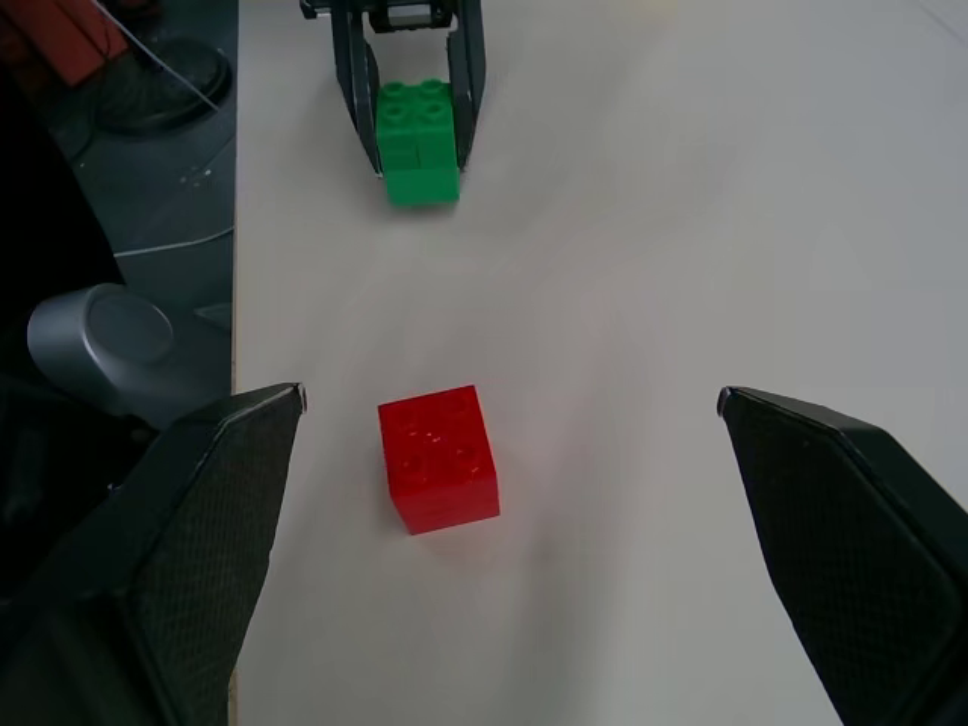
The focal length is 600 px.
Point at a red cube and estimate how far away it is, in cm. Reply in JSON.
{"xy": [440, 459], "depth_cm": 17.2}
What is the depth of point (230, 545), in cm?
7.1
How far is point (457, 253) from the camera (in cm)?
26.1
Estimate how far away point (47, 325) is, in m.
0.367
